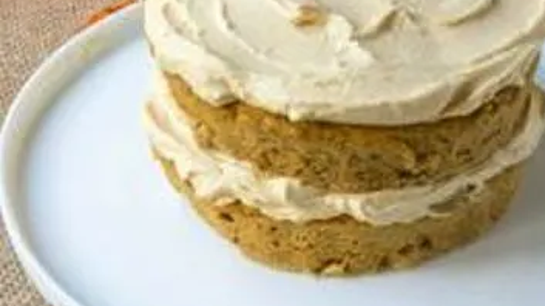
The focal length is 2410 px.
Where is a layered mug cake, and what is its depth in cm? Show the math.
Position in the image: (346, 78)
Opposite edges: (155, 62), (544, 96)
Size in pixels = √((544 - 155)² + (96 - 62)²) = 390 px
Physical size ≈ 13.9 cm
Depth = focal length · physical size / size in pixels = 2410 · 13.9 / 390 = 85.9 cm
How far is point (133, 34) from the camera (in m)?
0.969
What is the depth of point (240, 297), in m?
0.849
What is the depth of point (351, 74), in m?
0.832
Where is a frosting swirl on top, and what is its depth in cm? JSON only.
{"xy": [348, 10], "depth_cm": 85.8}
